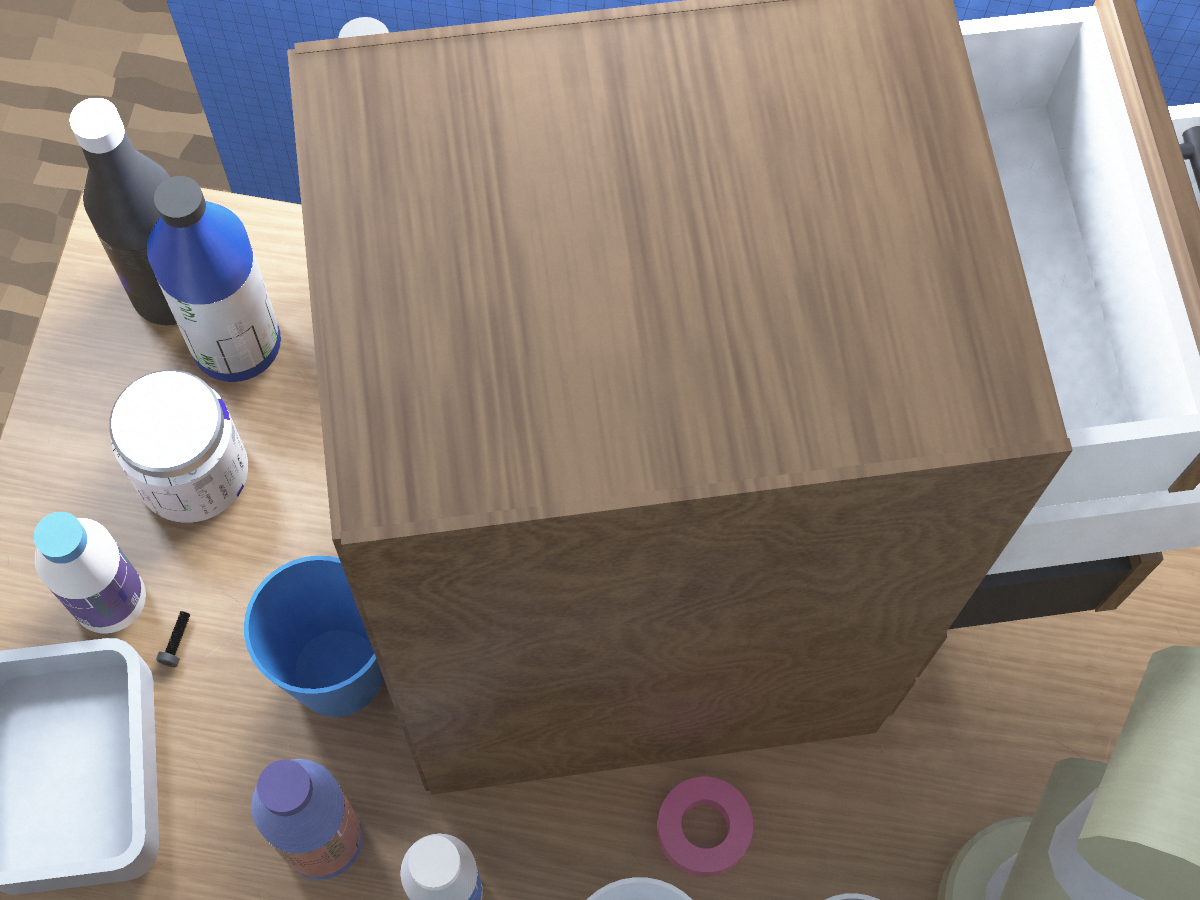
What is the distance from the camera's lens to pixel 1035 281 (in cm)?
87.5

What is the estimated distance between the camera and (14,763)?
1.19 m

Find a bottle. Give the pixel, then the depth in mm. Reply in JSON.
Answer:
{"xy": [121, 202], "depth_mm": 1165}

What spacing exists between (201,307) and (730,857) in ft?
1.65

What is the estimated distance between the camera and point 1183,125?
952mm

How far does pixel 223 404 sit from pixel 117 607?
153 mm

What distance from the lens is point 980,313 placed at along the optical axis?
760 millimetres

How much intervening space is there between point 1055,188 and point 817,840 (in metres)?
0.49

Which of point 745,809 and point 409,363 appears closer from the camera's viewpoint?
point 409,363

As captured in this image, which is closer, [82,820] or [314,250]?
[314,250]

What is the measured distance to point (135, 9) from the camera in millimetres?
2547

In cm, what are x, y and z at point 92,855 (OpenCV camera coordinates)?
(-33.2, 26.5, 116.3)

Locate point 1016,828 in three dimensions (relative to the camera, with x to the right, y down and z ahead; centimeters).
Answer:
(26.9, 24.4, 114.8)

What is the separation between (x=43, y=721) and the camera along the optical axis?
1196mm

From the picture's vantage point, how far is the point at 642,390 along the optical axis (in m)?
0.74

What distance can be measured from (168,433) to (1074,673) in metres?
0.64

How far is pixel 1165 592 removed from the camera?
1.25 metres
